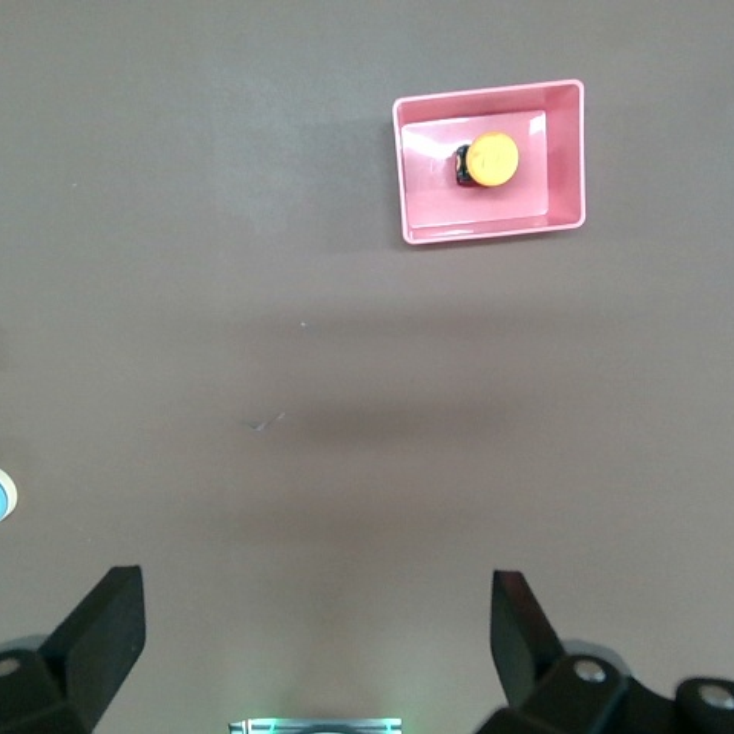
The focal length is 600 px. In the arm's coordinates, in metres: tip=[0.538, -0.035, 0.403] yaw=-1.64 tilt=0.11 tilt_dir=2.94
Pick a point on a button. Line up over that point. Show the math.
Button: pixel (491, 160)
Where the gripper would land: (352, 335)
Gap right in the picture ≈ 0.108 m
Gap up in the picture ≈ 0.147 m
Picture right, in the arm's axes = (cos(yaw), sin(yaw)) = (cos(-1.64), sin(-1.64)) = (-0.069, -0.998)
Picture up, in the arm's axes = (-sin(yaw), cos(yaw)) = (0.998, -0.069)
Move = gap right × picture right + gap up × picture up = 0.108 × (-0.069, -0.998) + 0.147 × (0.998, -0.069) = (0.139, -0.118) m
Target = tip + move = (0.538, -0.035) + (0.139, -0.118) = (0.677, -0.153) m
Length of the move = √(0.139² + (-0.118)²) = 0.182 m
Lined up before moving (within 0.02 m)? 0.182 ≥ 0.02, so no
